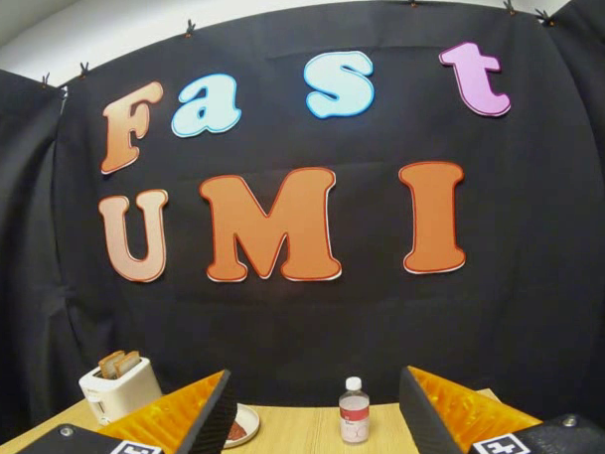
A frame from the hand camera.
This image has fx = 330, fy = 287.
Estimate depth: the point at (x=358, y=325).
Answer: 29.2 inches
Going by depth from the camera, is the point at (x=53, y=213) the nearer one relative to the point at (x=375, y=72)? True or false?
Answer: false
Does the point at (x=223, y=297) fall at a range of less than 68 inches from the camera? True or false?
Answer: true
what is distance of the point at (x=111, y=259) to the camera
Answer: 34.6 inches
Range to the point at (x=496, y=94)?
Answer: 27.9 inches
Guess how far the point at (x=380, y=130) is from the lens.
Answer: 29.8 inches
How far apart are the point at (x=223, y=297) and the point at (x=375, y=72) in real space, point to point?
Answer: 31.3 inches
